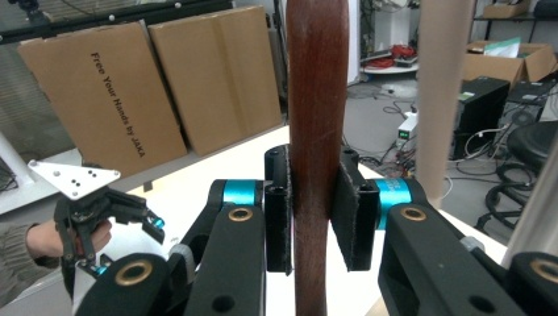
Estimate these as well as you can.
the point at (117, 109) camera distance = 1.80 m
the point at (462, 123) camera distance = 1.51 m
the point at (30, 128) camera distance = 2.25 m
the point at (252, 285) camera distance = 0.05 m
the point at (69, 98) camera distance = 1.65 m
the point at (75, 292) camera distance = 0.46 m
